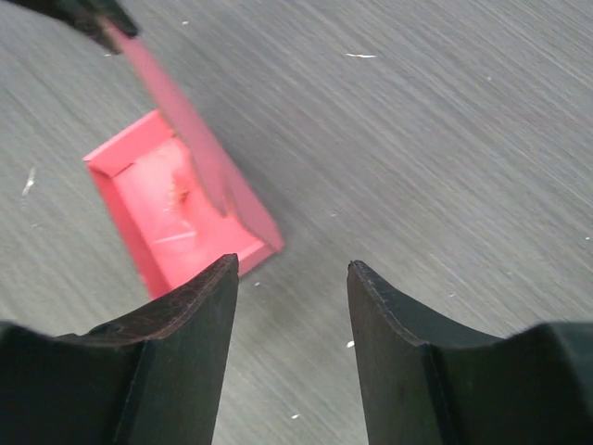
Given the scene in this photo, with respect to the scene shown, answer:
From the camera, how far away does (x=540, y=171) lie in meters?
0.291

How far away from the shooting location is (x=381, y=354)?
0.091 meters

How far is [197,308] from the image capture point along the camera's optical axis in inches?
3.60

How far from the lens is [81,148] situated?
0.291 metres

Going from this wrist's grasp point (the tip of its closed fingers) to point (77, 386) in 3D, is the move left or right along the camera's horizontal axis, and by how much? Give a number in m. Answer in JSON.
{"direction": "left", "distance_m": 0.027}

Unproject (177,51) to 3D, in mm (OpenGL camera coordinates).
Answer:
(-104, 148, -312)

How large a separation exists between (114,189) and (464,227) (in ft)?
0.858

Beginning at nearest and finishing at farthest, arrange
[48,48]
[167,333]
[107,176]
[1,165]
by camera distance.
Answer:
[167,333]
[107,176]
[1,165]
[48,48]

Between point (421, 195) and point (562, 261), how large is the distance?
0.388ft

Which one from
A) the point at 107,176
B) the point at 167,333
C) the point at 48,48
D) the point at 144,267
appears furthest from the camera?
the point at 48,48

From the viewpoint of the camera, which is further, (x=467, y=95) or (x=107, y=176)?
(x=467, y=95)

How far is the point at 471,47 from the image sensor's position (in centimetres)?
31.7

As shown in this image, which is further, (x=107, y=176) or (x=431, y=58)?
(x=431, y=58)

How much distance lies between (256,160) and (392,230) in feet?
0.394

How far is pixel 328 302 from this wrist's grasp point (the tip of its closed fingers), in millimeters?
126

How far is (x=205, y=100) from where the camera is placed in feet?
0.990

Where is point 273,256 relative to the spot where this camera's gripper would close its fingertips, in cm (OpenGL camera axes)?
(-1.5, -0.8, -12.4)

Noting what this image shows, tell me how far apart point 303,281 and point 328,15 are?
0.775 ft

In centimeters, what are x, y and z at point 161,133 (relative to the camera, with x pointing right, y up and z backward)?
(-9.7, 6.4, -25.8)

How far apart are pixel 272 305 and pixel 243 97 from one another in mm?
171

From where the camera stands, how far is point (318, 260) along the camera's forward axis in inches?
10.75

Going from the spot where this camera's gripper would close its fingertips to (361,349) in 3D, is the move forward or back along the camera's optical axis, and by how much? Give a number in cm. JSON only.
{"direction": "back", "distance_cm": 3.4}

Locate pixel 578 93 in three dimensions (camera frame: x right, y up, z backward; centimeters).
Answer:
(24.1, 11.1, -30.8)

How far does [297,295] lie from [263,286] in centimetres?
2.6

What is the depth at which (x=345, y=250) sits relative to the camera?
27.5cm

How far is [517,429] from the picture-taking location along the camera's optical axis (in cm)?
4.2
